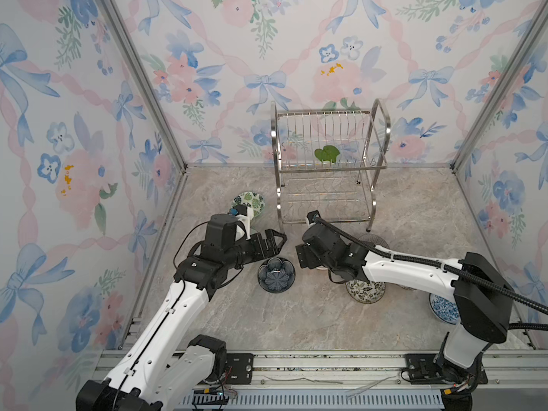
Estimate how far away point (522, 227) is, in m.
0.899
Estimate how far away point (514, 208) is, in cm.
93.4
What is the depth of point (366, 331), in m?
0.820
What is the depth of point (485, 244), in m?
1.045
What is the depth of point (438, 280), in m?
0.487
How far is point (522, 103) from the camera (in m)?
0.900
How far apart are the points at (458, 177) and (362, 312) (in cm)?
77.3
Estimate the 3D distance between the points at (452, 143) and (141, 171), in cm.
120.1
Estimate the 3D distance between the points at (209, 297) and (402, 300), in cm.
59.1
